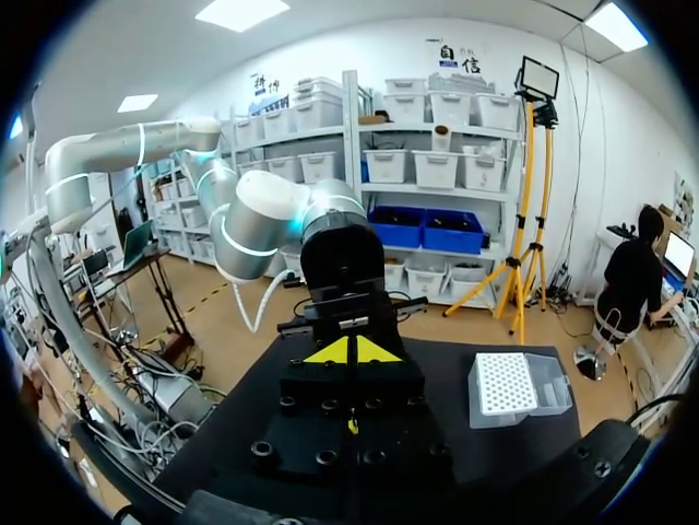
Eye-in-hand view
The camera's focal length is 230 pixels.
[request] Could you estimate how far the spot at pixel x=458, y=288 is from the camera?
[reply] It's roughly 160.9 centimetres from the lens.
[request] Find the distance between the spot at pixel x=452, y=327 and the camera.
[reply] It's 155.1 centimetres away.
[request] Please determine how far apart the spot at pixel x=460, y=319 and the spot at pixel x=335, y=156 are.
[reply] Roughly 156.2 centimetres.
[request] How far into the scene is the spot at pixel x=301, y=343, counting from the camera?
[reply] Somewhere near 48.9 centimetres.
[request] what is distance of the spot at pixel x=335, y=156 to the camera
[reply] Approximately 160.4 centimetres.
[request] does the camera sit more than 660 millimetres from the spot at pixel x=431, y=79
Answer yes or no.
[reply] Yes.
